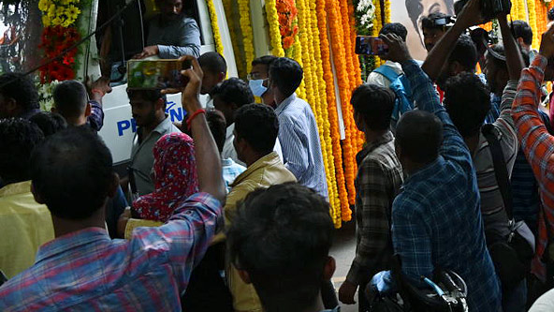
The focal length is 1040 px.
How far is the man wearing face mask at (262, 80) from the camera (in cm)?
771.9
